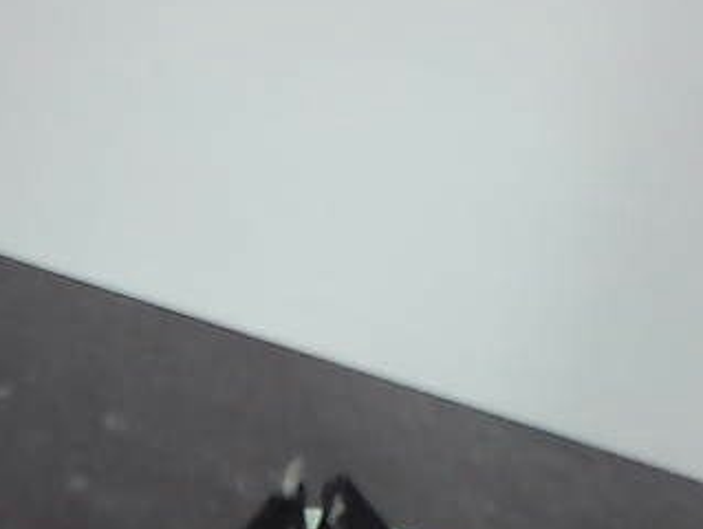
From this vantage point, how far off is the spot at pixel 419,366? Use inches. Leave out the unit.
32.6
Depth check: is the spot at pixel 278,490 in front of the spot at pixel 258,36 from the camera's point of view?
yep
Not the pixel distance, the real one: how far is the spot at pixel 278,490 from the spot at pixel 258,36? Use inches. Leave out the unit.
12.5
